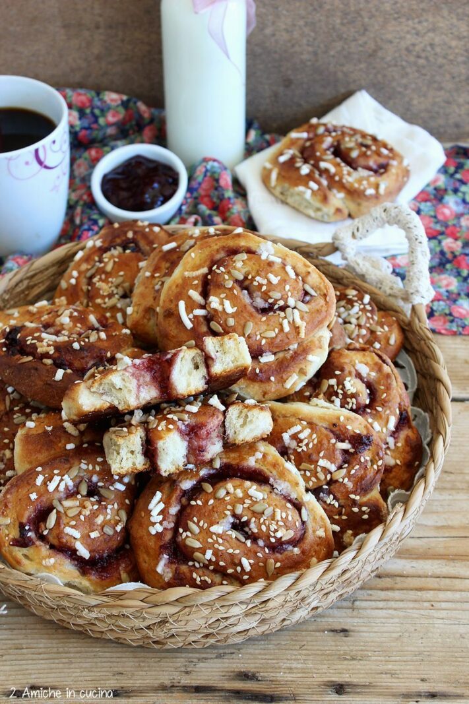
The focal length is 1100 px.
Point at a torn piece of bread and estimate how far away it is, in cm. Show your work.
Location: (159, 379)
Edge pixels: (63, 406), (248, 353)
Span in the image = √((248 - 63)² + (406 - 353)²) = 192 px
Actual span ≈ 9.7 cm
Distance from the camera = focal length · actual span / span in the image = 1100 · 9.7 / 192 = 55.6 cm
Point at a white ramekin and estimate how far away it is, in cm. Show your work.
Location: (123, 157)
Edge pixels: (91, 183), (187, 183)
Span in the image = 187 - 91 = 96 px
Actual span ≈ 6.9 cm
Distance from the camera = focal length · actual span / span in the image = 1100 · 6.9 / 96 = 79.1 cm
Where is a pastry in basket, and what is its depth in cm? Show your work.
Location: (228, 523)
Edge pixels: (131, 537), (321, 509)
Span in the image = √((321 - 131)² + (537 - 509)²) = 192 px
Actual span ≈ 10.0 cm
Distance from the camera = focal length · actual span / span in the image = 1100 · 10.0 / 192 = 57.3 cm
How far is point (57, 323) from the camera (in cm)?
62.0
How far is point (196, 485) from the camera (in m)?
0.58
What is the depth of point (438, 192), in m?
0.86
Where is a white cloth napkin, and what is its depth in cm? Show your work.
Location: (360, 119)
Edge pixels: (254, 221), (433, 138)
Span in the image = √((433 - 254)² + (221 - 138)²) = 197 px
Actual span ≈ 15.0 cm
Distance from the camera = focal length · actual span / span in the image = 1100 · 15.0 / 197 = 83.8 cm
